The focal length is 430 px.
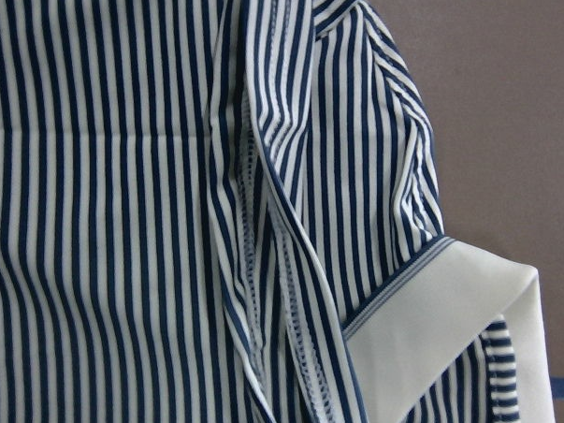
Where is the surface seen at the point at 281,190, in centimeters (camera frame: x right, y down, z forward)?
(0.0, -0.8, 17.4)

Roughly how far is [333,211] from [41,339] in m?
0.13

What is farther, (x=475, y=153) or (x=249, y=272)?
(x=475, y=153)

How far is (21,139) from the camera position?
0.569ft

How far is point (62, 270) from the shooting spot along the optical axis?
169mm

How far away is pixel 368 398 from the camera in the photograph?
0.568 feet

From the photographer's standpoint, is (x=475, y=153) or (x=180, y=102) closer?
(x=180, y=102)

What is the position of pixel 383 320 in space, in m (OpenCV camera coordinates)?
(0.042, 0.045, 0.178)

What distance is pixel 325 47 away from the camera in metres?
0.18

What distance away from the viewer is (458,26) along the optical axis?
7.92 inches

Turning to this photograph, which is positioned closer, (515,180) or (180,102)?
(180,102)

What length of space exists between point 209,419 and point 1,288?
0.10m

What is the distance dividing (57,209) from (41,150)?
25 mm

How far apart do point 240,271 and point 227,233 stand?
0.66 inches

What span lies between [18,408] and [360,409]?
133 millimetres

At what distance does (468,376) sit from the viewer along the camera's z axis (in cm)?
18.3

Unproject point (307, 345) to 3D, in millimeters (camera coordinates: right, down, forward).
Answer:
(10, 53, 171)

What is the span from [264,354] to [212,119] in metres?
0.10

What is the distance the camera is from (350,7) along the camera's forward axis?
18.7 cm

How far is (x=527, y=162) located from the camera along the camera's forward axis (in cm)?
20.3

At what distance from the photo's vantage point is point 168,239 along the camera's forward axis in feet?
0.58
